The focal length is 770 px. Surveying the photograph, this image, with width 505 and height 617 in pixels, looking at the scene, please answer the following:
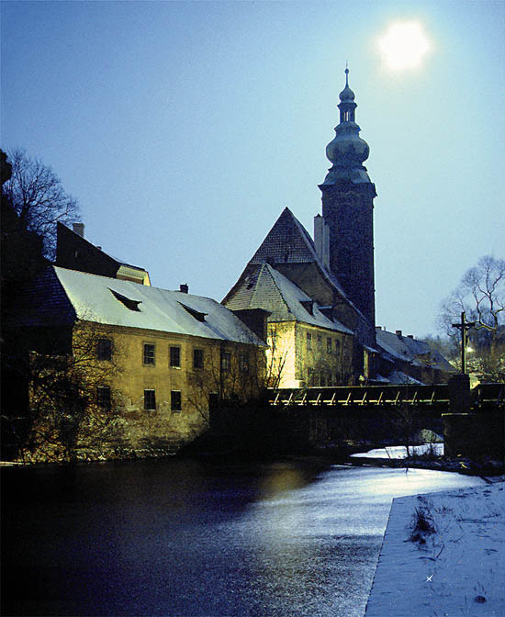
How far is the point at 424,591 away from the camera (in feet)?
29.6

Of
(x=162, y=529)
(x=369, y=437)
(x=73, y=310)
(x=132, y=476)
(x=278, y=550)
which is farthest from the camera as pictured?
(x=369, y=437)

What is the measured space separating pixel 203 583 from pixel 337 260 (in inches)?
2212

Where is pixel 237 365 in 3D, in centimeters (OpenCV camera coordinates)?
(-89, 337, 4512)

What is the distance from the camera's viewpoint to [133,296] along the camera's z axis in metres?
41.0

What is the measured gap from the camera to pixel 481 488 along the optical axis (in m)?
17.9

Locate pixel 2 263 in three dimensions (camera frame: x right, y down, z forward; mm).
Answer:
(-10137, -1804, 31156)

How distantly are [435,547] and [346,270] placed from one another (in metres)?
56.1

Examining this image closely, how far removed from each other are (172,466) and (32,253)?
13404 millimetres

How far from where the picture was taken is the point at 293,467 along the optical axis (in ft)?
109

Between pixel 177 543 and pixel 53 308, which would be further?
pixel 53 308

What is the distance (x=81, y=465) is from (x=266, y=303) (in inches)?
908

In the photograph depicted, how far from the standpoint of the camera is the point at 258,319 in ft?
162

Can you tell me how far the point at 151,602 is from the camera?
35.9 feet

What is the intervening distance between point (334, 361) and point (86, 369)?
2606 cm

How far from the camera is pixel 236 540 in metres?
15.9

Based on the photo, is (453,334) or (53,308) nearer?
(53,308)

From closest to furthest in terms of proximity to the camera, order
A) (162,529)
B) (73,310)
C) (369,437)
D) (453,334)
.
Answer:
(162,529) < (73,310) < (369,437) < (453,334)

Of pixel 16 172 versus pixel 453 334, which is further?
pixel 453 334

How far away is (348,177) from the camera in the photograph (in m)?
66.2

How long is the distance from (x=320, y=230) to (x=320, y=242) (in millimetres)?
985

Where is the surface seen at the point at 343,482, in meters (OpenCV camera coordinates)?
(3.23, 6.15, 27.19)

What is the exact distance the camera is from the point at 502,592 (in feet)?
28.5
